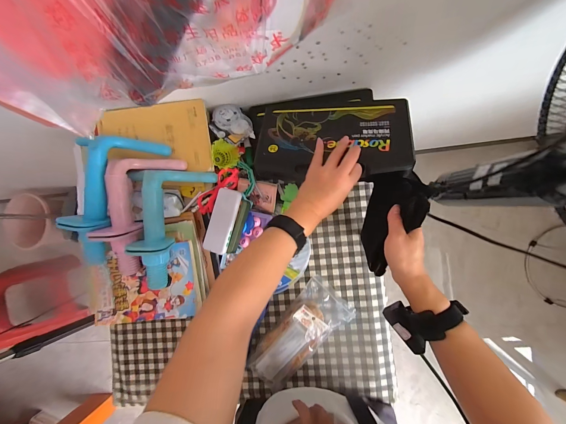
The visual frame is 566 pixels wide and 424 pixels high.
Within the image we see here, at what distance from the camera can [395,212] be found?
0.38 m

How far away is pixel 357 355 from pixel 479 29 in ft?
2.06

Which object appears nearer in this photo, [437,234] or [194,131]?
[194,131]

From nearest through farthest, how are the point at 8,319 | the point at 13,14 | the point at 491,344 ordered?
the point at 13,14 → the point at 491,344 → the point at 8,319

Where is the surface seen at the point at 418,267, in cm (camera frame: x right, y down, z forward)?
(18.7, 7.6, 34.4)

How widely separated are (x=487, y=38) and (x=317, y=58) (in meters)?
0.28

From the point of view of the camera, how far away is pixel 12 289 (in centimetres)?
132.4

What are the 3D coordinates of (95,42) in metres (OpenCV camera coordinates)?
(-0.155, -0.140, 0.207)

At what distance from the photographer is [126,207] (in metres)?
0.46

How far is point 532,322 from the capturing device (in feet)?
3.52

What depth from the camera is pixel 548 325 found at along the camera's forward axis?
3.467ft

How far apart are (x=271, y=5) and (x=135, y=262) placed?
1.534ft

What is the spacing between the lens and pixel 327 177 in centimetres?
37.1

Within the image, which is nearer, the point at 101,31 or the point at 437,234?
the point at 101,31

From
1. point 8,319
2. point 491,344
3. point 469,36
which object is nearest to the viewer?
point 469,36

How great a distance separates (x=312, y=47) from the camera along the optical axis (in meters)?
0.39

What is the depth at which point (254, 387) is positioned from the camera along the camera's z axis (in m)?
0.56

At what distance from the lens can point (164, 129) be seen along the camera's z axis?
513mm

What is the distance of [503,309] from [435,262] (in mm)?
321

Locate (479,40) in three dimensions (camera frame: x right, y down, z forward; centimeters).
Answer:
(32.7, -28.7, 41.7)

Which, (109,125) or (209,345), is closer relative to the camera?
(209,345)

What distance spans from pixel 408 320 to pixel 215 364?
0.28 meters

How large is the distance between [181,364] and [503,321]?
4.643 ft
